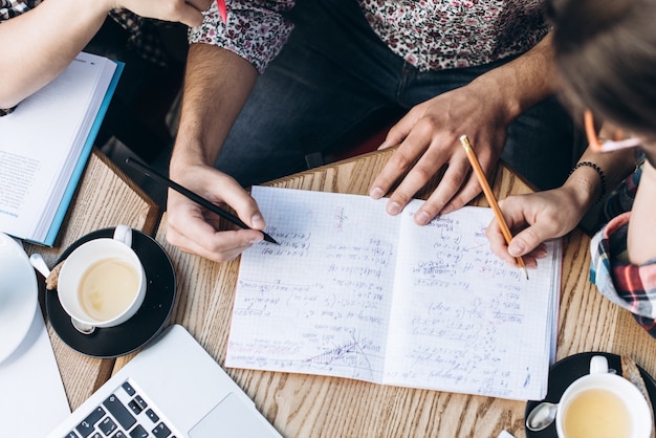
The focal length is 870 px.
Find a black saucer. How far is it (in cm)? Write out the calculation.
Location: (139, 320)
Edges: (73, 349), (169, 259)
Apparent size = √((169 − 73)² + (349 − 259)²) = 132 px
Actual size ≈ 13.7 cm
Depth = focal length × actual size / apparent size = 870 × 13.7 / 132 = 90.3 cm
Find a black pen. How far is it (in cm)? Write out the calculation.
Location: (193, 196)
Edges: (126, 158), (278, 244)
Apparent size = √((278 − 126)² + (244 − 158)²) = 175 px
Actual size ≈ 17.9 cm
Depth = focal length × actual size / apparent size = 870 × 17.9 / 175 = 89.0 cm
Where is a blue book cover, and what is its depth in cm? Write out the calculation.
Location: (83, 159)
Edges: (47, 245), (123, 63)
Apparent size = √((123 − 47)² + (245 − 63)²) = 197 px
Actual size ≈ 21.5 cm
Depth = focal length × actual size / apparent size = 870 × 21.5 / 197 = 94.9 cm
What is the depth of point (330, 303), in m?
0.908
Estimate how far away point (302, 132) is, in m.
1.194
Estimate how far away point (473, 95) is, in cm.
100.1
